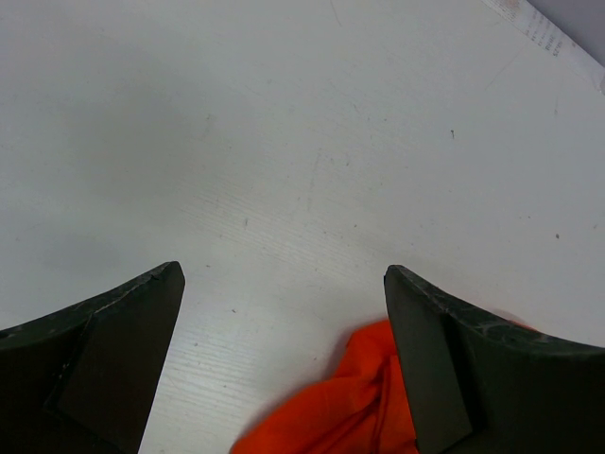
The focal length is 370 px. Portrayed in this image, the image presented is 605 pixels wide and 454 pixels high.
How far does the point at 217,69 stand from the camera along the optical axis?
0.338 m

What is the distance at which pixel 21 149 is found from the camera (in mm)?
287

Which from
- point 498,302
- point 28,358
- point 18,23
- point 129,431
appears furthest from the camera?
point 498,302

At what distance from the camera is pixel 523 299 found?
0.455 m

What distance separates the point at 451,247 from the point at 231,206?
25.3 cm

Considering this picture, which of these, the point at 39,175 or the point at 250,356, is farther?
the point at 250,356

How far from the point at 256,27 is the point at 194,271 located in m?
0.236

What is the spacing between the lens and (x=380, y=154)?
1.287 ft

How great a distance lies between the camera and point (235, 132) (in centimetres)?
34.2

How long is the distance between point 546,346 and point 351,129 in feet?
1.113

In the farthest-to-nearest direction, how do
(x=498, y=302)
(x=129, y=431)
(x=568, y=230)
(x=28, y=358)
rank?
(x=568, y=230), (x=498, y=302), (x=129, y=431), (x=28, y=358)

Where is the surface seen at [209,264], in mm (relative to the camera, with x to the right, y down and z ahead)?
(-77, 30, 333)

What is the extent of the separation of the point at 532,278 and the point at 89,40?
1.771ft

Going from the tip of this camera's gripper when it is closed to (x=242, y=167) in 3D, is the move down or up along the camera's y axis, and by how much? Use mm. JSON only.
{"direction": "up", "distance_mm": 75}

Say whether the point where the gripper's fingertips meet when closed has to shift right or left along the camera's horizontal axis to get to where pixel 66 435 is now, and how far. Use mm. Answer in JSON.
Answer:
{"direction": "left", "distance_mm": 44}

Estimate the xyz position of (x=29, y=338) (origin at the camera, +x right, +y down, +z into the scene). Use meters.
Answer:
(-0.053, 0.022, 0.074)

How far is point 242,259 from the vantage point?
342mm

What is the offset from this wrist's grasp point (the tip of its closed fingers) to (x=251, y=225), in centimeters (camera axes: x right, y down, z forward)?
(-3.5, -2.1, 19.7)

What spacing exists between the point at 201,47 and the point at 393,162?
221 millimetres

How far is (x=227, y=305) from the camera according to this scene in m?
0.338

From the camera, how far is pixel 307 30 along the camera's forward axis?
0.368 metres

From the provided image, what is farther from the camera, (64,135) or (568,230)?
(568,230)

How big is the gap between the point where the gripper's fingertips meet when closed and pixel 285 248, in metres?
0.207

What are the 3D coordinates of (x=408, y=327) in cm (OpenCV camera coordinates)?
(3.7, 3.1, 12.0)

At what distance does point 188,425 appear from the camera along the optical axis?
1.063 ft

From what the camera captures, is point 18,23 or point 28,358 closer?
point 28,358

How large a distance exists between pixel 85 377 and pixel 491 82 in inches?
19.94
